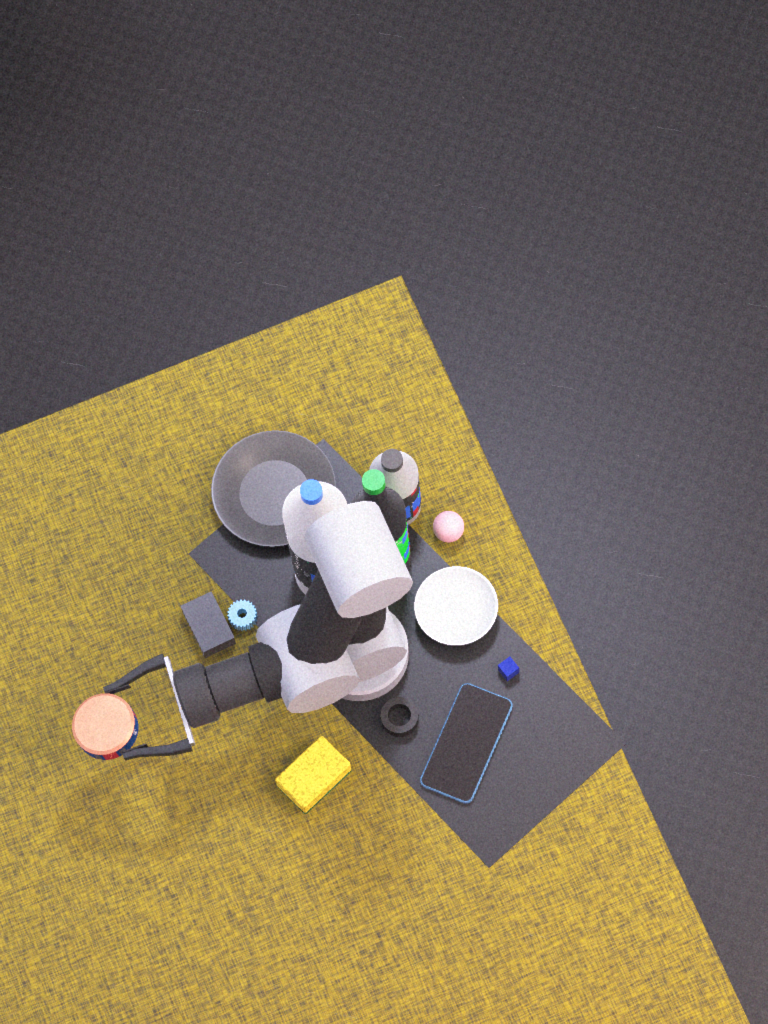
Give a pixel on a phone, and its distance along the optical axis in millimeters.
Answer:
[466, 743], 4194 millimeters

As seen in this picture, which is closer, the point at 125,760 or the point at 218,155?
the point at 125,760

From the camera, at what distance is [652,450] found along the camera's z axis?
503.1 centimetres

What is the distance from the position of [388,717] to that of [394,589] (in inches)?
14.36

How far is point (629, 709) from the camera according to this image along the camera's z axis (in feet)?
15.982

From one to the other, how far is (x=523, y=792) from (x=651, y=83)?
1597mm

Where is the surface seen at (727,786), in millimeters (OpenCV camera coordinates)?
(540, 432, 4818)

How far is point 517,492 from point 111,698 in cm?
112.5

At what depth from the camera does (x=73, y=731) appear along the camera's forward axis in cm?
408.8

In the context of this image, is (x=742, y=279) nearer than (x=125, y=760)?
No

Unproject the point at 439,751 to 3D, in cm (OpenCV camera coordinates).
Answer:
(7.6, 32.8, 419.2)

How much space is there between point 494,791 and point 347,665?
29.1 centimetres

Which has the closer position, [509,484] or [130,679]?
[130,679]

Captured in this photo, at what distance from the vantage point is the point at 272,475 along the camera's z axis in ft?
14.291

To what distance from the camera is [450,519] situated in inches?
168.42

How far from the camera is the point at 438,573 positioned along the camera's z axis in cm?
426.4

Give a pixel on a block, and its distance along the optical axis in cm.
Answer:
[508, 668], 421.7 cm

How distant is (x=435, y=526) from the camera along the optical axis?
14.059 ft

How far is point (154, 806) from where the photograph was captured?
4192 mm
